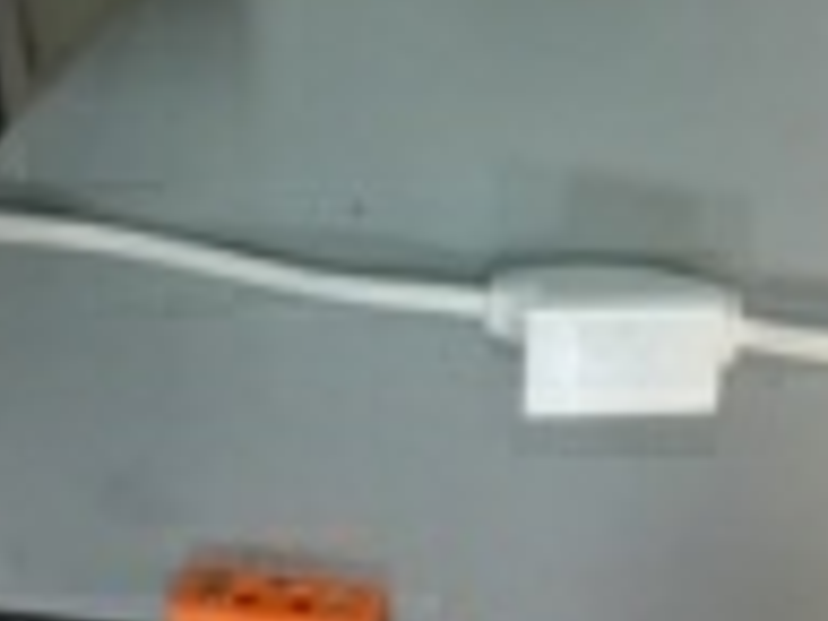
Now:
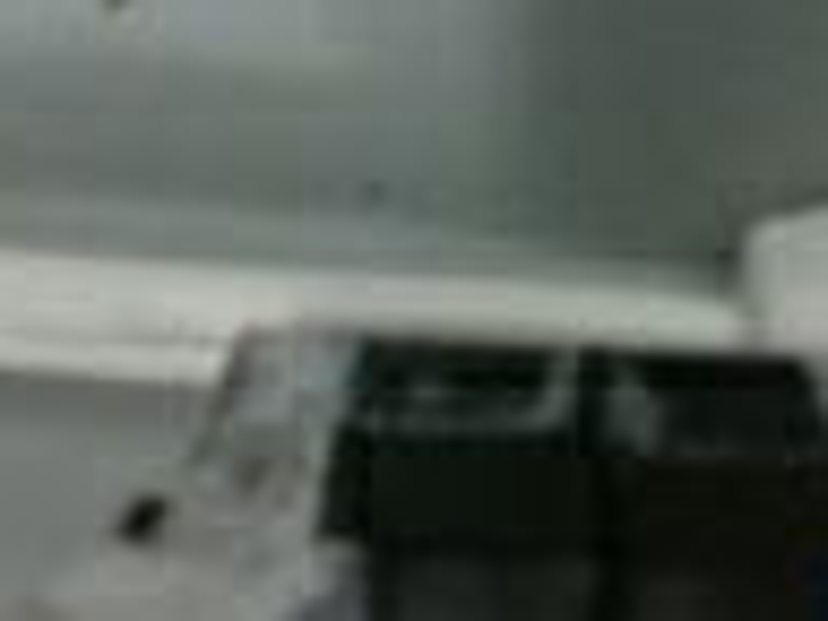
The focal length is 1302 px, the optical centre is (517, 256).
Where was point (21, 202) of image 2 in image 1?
[333, 258]
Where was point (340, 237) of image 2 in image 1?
[407, 268]
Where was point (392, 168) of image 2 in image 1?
[419, 253]
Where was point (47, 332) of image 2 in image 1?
[342, 289]
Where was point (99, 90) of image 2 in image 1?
[352, 234]
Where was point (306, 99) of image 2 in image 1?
[399, 237]
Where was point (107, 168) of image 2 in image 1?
[353, 250]
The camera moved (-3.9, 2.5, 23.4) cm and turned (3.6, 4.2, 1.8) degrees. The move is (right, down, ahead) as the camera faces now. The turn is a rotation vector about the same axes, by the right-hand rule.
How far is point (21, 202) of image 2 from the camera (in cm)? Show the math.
Match in image 1: (333, 258)
Lens distortion: small
With the camera's turn undone = (333, 258) rotated by (-3.6, -4.2, -1.8) degrees = (235, 348)
Shift in x = 235 - 21 = 214 px
Pixels from centre = 235 - 517 = -282 px
Depth = (focal length · move right - pixels from centre · move ahead) / shift = (1302 · (-3.9) - (-282) · 23.4) / 214 = (-5077.8 - (-6598.8)) / 214 = 1521 / 214 = 7.1 cm
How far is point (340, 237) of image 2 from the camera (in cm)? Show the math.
Match in image 1: (407, 268)
Lens distortion: small
With the camera's turn undone = (407, 268) rotated by (-3.6, -4.2, -1.8) degrees = (311, 355)
Shift in y = 355 - 237 = 118 px
Pixels from centre = 355 - 256 = 99 px
Depth = (focal length · move down - pixels from centre · move ahead) / shift = (1302 · 2.5 - 99 · 23.4) / 118 = (3255 - 2316.6) / 118 = 938.4 / 118 = 8.0 cm
